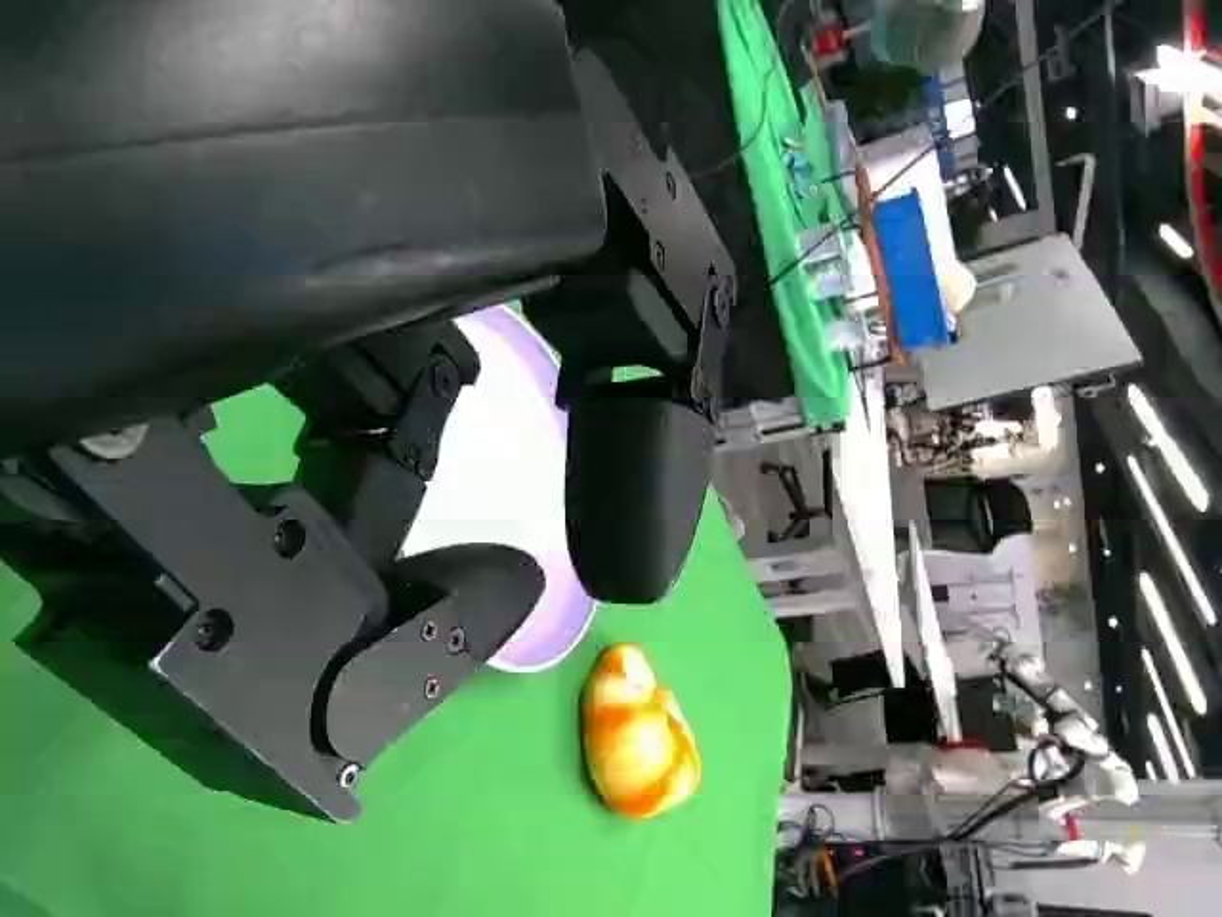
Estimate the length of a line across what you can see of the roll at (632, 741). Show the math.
True size ≈ 9.7 cm
Edge pixels: (593, 663), (668, 811)
Size in the image = sqrt((668 - 593)^2 + (811 - 663)^2) = 166 px
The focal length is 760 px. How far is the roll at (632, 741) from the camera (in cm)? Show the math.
Depth = focal length * true size / size in the image = 760 * 9.7 / 166 = 44.4 cm
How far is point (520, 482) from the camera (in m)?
0.430
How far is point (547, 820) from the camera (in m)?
0.397
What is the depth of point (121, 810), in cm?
21.1
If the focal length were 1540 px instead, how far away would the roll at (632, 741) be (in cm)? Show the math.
Depth = focal length * true size / size in the image = 1540 * 9.7 / 166 = 90.0 cm
